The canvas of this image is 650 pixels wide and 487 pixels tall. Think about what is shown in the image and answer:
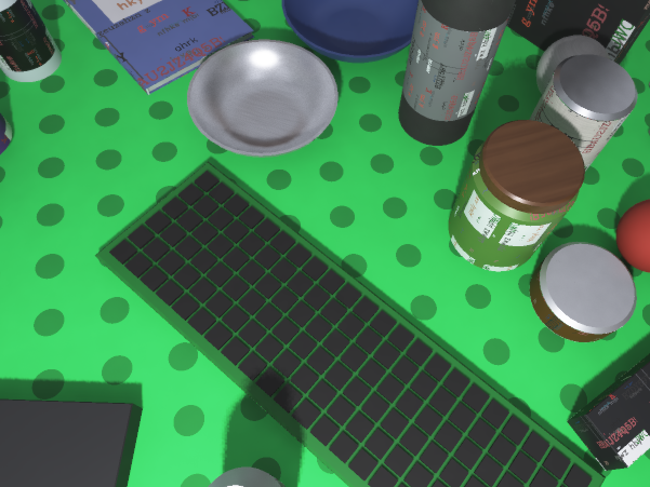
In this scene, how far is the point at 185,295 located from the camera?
1.529ft

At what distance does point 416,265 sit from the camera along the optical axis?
1.625 feet

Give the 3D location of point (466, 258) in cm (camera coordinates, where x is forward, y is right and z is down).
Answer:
(48.9, 12.9, 1.4)

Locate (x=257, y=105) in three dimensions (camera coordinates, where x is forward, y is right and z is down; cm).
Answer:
(56.9, -6.8, -14.2)

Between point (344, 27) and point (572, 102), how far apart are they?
28.6 centimetres

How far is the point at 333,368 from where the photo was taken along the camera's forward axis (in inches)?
17.25

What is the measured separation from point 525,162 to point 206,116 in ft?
1.014

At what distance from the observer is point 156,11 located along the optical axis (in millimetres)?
618

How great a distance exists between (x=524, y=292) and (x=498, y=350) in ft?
0.203

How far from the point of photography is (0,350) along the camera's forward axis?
1.524 ft

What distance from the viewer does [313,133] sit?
1.764ft

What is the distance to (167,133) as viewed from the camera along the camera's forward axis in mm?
558

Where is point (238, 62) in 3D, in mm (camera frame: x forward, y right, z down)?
(572, -88, -186)

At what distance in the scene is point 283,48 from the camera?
56.8 cm

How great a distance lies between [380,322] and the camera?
1.491ft
